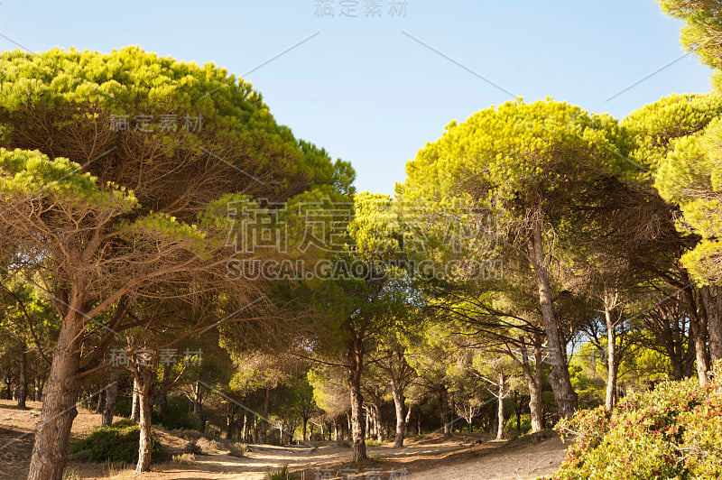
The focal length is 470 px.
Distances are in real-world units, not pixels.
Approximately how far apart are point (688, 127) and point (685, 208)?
2.72 metres

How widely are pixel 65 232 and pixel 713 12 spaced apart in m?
11.1

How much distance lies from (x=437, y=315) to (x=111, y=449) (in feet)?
37.9

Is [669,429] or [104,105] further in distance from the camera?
[104,105]

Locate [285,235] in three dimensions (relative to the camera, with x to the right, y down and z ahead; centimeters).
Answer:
(-129, -8, 797)

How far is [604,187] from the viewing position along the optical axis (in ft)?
38.4

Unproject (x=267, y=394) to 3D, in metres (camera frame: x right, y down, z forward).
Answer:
(-6.65, 11.03, 33.22)

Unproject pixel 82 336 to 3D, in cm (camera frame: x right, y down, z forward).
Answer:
(-559, 193, 937)

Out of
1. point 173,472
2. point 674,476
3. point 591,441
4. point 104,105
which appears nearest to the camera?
point 674,476

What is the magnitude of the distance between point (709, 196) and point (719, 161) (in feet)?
4.10

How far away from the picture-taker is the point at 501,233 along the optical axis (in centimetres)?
1125

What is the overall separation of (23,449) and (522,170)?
662 inches

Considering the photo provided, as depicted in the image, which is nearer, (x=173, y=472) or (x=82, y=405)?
(x=173, y=472)

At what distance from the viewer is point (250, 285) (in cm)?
924

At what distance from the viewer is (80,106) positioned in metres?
7.41

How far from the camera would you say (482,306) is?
12.8 m

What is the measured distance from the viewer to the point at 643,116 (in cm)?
1142

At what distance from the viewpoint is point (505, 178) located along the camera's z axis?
36.2 feet

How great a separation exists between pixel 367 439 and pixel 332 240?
3084cm

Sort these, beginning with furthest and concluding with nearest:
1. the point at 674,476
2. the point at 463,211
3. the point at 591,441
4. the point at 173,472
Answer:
the point at 173,472, the point at 463,211, the point at 591,441, the point at 674,476

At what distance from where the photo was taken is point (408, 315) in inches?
523

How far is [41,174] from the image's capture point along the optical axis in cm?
623
